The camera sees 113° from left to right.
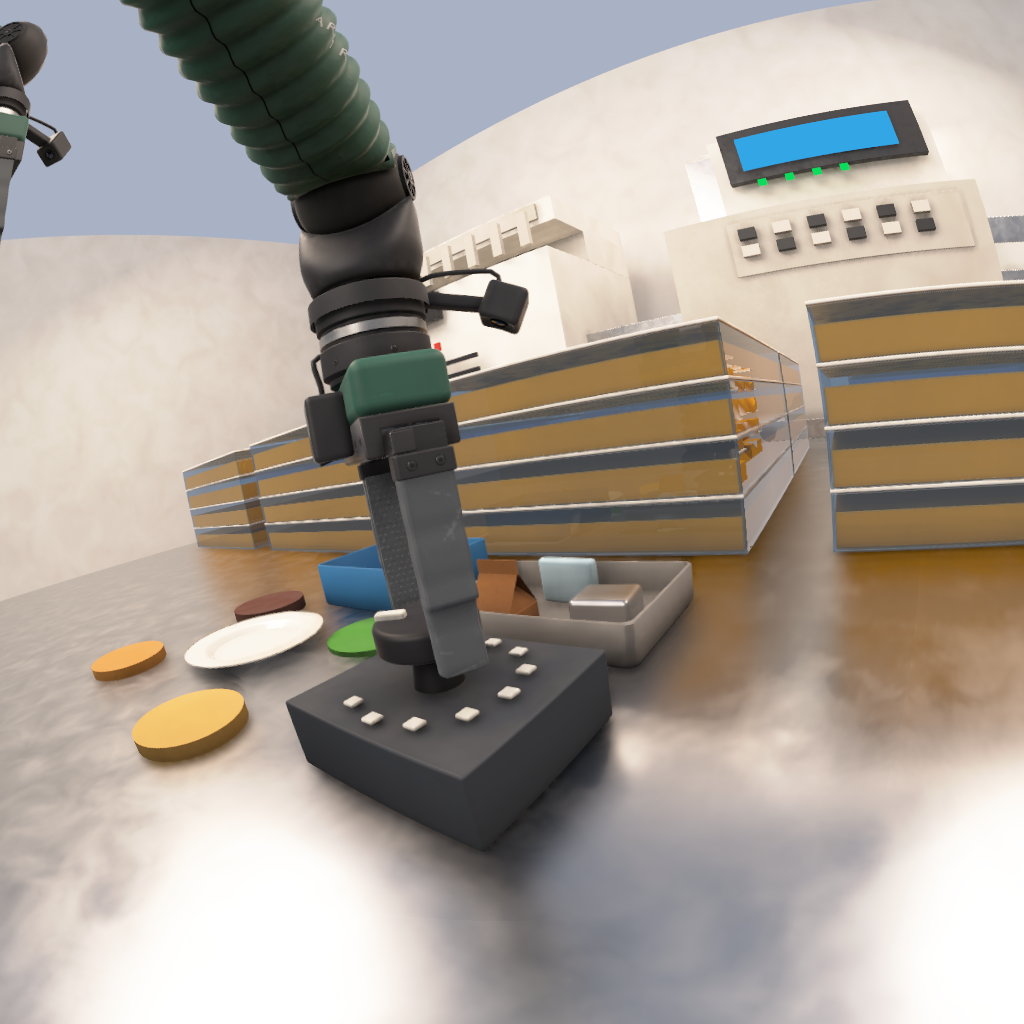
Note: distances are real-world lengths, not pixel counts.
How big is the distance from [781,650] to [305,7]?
478mm

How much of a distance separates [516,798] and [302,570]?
2.823 feet

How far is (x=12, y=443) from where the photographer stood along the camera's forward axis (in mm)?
2751

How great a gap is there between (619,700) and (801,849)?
0.589 ft

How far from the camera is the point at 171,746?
0.31 meters

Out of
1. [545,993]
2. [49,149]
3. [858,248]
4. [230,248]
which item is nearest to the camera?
[545,993]

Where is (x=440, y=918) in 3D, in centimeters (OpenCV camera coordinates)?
(-3.1, 17.4, 17.5)

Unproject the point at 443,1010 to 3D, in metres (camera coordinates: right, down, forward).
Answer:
(-0.025, 0.181, 0.126)

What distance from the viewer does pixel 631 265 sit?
3.63m

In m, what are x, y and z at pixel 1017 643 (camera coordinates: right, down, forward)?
(0.369, 0.096, 0.244)

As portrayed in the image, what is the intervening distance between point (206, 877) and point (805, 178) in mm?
2713

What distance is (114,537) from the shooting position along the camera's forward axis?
3.50 meters

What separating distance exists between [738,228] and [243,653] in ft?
7.71

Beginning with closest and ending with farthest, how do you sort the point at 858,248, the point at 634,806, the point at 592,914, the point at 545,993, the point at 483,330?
1. the point at 545,993
2. the point at 592,914
3. the point at 634,806
4. the point at 858,248
5. the point at 483,330

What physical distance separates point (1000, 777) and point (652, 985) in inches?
7.77

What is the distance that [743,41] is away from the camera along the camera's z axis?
99.69 inches

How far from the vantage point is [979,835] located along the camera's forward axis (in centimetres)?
12.9

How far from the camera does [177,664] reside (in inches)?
20.64

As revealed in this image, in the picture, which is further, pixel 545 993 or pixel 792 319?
pixel 792 319

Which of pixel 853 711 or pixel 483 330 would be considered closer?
pixel 853 711

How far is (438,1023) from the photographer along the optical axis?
12.0 centimetres

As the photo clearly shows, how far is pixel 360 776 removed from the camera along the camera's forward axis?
0.871 ft

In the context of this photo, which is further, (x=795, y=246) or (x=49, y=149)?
(x=795, y=246)
